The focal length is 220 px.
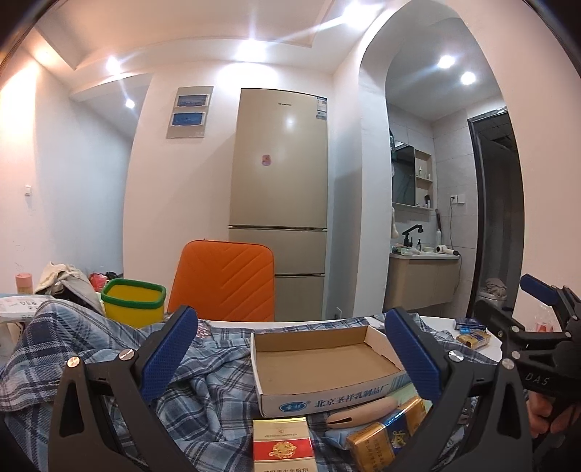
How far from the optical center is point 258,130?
109.2 centimetres

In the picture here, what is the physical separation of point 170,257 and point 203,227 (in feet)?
1.15

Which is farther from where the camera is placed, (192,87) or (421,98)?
(421,98)

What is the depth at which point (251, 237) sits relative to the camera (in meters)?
1.12

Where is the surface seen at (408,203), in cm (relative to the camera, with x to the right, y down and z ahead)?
(109.3, -35.4, 182.2)

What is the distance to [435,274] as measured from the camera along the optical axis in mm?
1471

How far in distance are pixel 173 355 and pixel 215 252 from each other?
2.216 feet

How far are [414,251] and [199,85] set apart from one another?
218.9 cm

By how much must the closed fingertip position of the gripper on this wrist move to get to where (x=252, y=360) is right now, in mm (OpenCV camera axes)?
(-51, 129, 147)

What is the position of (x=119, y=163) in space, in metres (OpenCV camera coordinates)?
(-2.559, -1.179, 2.475)

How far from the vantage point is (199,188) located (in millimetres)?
1532

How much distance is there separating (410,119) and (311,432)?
102.39 inches

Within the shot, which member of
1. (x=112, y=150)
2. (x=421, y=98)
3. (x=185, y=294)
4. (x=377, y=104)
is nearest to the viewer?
(x=185, y=294)

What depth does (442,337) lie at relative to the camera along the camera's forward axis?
0.35 metres

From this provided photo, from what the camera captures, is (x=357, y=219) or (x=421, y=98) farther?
(x=421, y=98)

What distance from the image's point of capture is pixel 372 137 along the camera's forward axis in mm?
1311

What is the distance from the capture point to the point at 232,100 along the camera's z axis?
1519mm

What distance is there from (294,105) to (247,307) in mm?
1107

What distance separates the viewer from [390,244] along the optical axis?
1523mm

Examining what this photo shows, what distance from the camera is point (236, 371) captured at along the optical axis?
12.19 inches

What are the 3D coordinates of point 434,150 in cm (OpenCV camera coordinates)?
(161.4, -102.5, 194.1)

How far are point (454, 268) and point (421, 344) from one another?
6.604 feet

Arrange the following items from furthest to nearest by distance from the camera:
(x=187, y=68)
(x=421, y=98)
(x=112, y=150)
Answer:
(x=112, y=150)
(x=421, y=98)
(x=187, y=68)

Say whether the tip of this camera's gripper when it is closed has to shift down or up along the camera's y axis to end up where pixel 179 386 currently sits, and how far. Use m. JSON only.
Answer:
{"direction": "down", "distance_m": 0.155}

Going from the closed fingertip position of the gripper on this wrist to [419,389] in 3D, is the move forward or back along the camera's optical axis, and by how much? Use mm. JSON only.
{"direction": "back", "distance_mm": 69}

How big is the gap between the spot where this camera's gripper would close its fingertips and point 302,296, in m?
1.10

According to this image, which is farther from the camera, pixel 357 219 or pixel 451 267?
pixel 451 267
